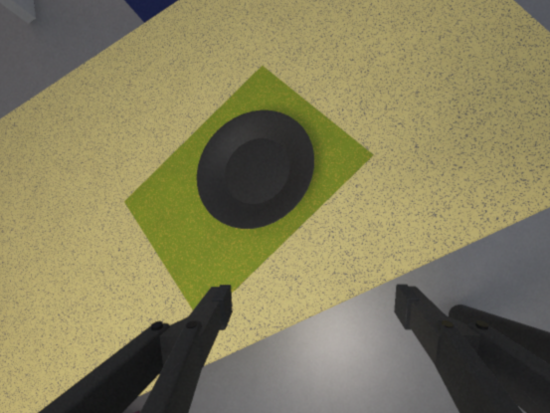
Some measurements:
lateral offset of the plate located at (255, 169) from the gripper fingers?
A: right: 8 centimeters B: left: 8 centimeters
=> B: left: 8 centimeters
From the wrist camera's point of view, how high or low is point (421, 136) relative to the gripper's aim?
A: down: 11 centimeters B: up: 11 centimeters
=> B: up: 11 centimeters
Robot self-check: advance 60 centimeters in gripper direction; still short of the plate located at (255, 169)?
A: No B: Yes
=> A: No
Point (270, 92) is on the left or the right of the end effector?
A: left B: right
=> A: left
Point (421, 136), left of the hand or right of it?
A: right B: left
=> A: right
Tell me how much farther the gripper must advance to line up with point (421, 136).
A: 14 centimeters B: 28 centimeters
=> B: 28 centimeters
